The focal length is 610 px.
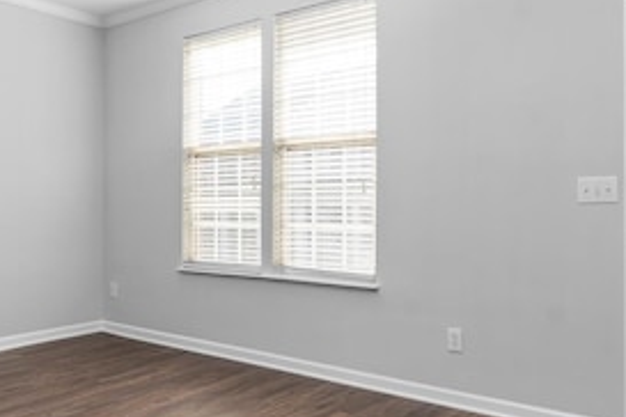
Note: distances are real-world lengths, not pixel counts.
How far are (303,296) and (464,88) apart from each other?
1719 mm

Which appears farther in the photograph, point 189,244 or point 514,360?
point 189,244

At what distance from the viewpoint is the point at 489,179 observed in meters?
3.48

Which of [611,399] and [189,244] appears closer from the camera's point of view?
[611,399]

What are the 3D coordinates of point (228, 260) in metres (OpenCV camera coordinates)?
(-0.68, 0.40, 4.70)

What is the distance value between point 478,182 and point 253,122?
1.77 m

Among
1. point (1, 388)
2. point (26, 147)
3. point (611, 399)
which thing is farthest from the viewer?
point (26, 147)

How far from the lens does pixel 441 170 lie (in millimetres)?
3638

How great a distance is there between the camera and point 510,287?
341 centimetres

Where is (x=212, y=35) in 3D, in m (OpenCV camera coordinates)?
(-0.82, -1.37, 4.73)

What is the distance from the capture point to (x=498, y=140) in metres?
3.45

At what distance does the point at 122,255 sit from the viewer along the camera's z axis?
5.29m

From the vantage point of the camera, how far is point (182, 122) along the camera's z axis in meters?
4.89

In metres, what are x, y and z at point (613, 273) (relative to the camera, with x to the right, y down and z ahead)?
(1.45, 0.32, 3.13)

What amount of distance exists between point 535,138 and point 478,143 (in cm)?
31

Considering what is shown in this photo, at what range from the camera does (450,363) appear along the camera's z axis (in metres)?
3.59

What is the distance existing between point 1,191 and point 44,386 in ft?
5.72

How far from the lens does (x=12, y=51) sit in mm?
4698

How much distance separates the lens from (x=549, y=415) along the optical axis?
10.7 ft

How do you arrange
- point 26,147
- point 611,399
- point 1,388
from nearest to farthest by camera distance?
point 611,399
point 1,388
point 26,147

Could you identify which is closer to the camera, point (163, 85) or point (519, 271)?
point (519, 271)

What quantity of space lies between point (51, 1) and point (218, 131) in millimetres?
1872

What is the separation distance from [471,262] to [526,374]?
653 millimetres
